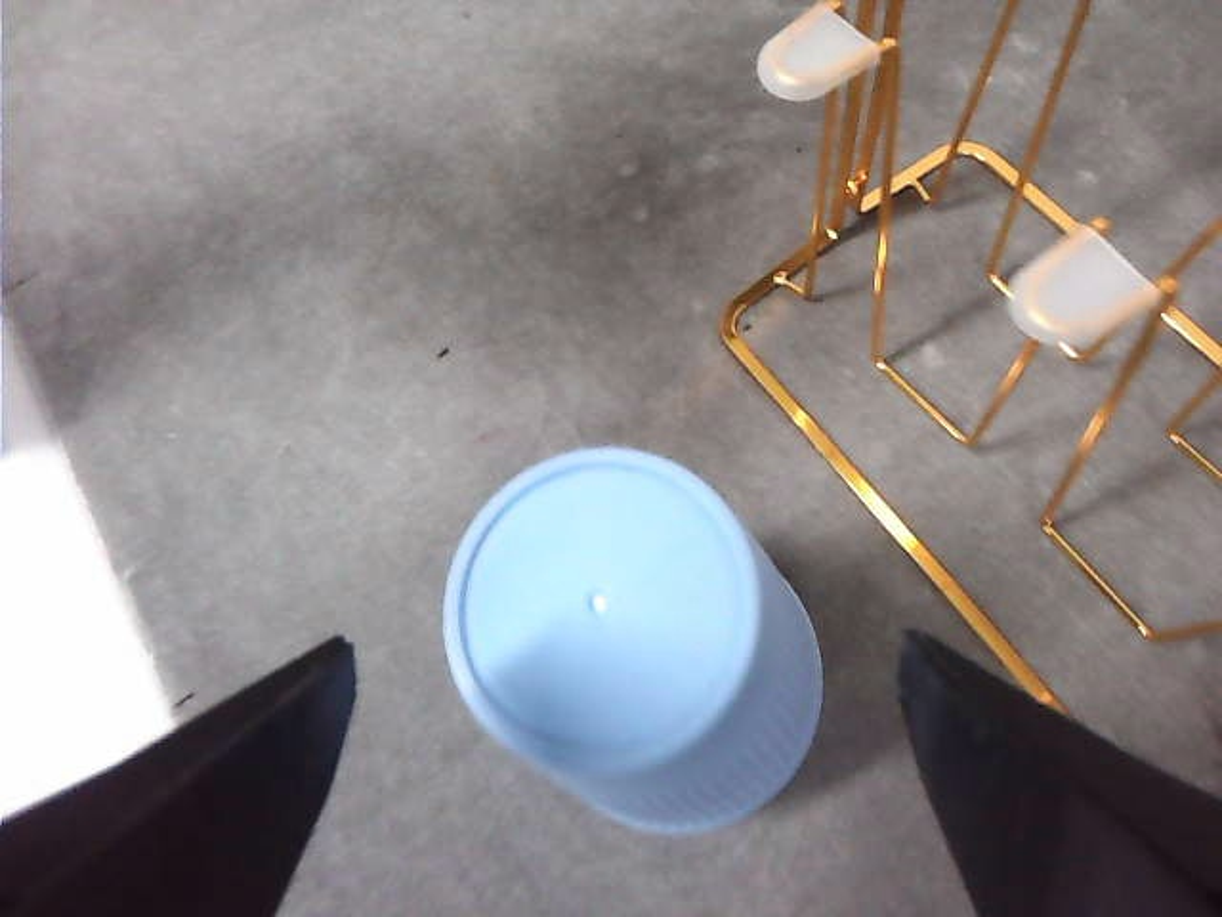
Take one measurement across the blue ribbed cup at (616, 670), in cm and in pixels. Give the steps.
Actual span ~ 6.0 cm
Opposite edges: (544, 773), (729, 511)
Apparent span = sqrt((729 - 544)**2 + (773 - 511)**2) = 321 px
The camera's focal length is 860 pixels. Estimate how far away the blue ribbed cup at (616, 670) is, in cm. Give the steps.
Distance from the camera = focal length * actual span / apparent span = 860 * 6.0 / 321 = 16.1 cm
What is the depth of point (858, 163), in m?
0.32
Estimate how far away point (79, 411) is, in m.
0.36
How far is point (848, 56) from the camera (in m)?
0.19
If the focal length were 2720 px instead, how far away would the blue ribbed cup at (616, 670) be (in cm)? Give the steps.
Distance from the camera = focal length * actual span / apparent span = 2720 * 6.0 / 321 = 50.8 cm
